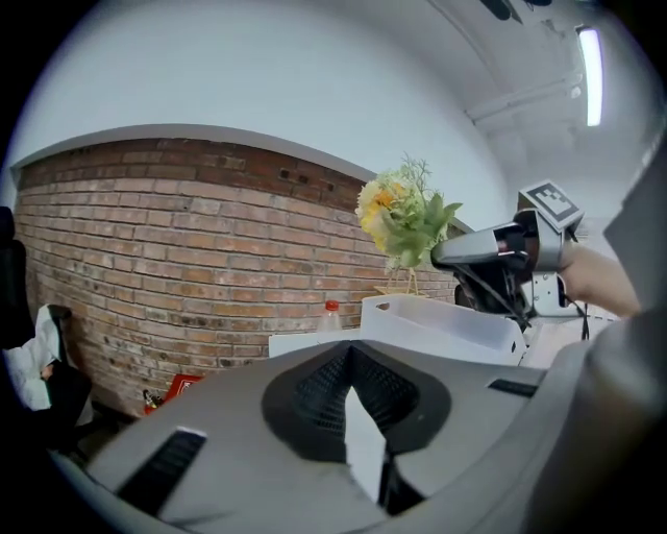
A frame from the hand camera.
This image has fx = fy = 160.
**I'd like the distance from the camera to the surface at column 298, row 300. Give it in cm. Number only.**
59.3

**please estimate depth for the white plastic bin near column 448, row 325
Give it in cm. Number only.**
39.5

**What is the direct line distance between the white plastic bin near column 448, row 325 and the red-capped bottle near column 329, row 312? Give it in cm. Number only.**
35.6

